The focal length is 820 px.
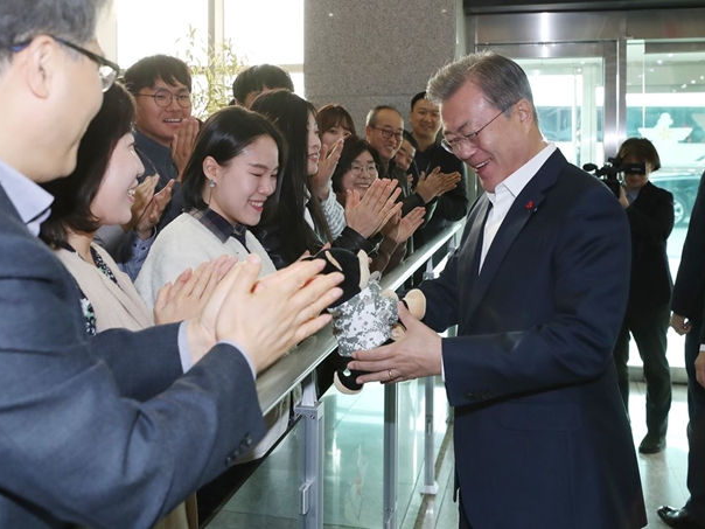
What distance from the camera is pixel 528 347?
6.22ft

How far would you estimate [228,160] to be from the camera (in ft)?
8.37

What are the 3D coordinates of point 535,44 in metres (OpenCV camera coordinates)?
(1.43, -1.71, 6.46)

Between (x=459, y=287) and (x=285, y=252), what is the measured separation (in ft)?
2.85

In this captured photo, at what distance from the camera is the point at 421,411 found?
4.20 m

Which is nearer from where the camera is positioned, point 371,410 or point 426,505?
point 371,410

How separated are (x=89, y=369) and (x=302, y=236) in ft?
6.98

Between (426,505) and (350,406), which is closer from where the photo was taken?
(350,406)

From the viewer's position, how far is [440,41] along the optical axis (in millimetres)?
5649

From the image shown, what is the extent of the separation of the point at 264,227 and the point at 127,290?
0.93 metres

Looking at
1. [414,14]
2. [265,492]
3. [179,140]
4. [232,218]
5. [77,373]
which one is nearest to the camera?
[77,373]

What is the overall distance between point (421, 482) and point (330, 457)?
6.85 feet

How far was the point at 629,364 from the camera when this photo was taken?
671 centimetres

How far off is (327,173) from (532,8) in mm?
3557

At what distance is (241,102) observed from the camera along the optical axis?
12.9 ft

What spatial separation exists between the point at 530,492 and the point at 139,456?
4.52ft

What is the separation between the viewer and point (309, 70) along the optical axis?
5882 millimetres

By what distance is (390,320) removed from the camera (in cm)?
182

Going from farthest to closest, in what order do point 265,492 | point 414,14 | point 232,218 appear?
point 414,14 → point 232,218 → point 265,492

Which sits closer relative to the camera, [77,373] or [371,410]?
[77,373]

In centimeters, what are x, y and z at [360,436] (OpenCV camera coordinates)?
(3, 57, 276)

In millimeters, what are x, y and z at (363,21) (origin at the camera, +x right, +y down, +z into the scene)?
(77, -1695, 5756)

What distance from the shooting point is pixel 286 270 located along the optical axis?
1154 millimetres
